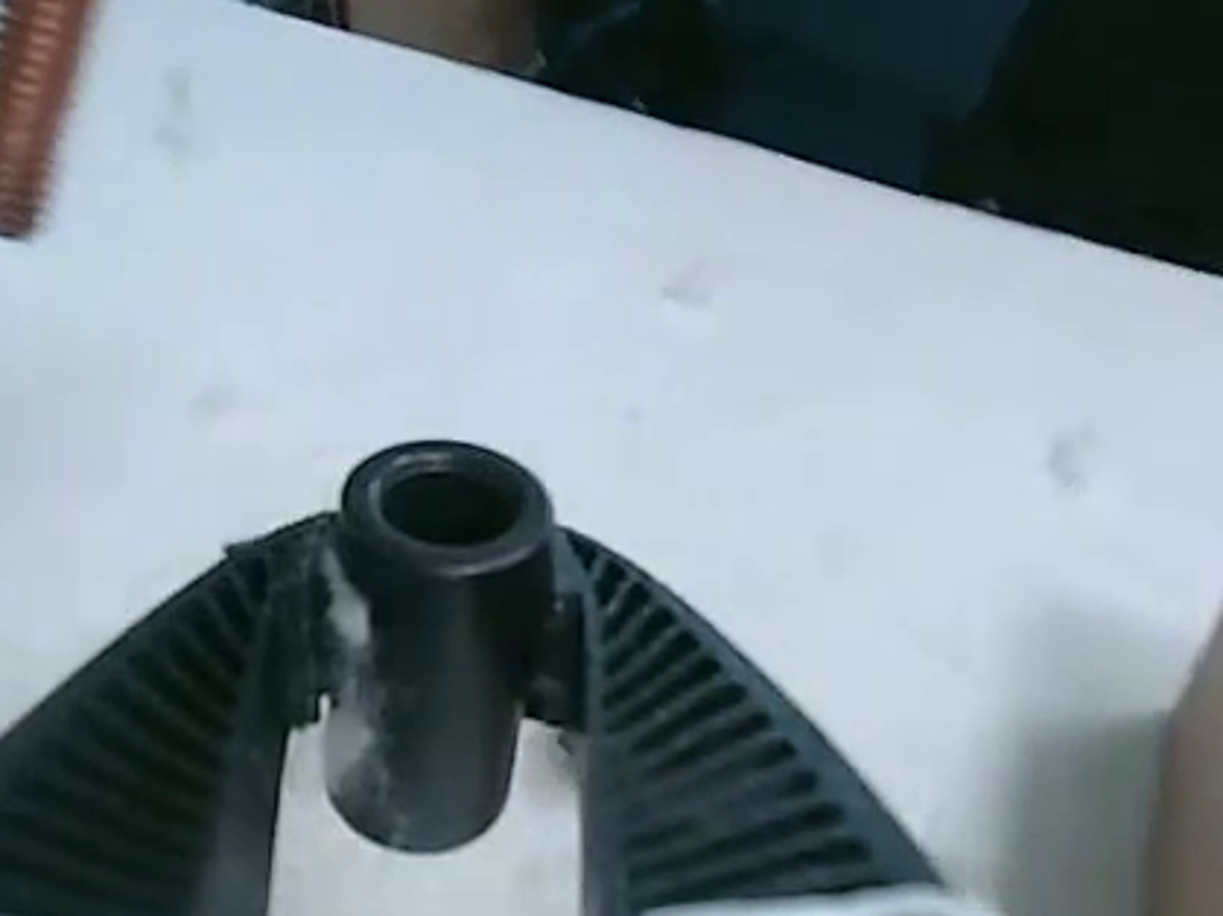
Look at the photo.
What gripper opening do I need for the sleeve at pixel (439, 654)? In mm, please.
roughly 20 millimetres

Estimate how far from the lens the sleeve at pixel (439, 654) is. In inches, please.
roughly 4.6 inches

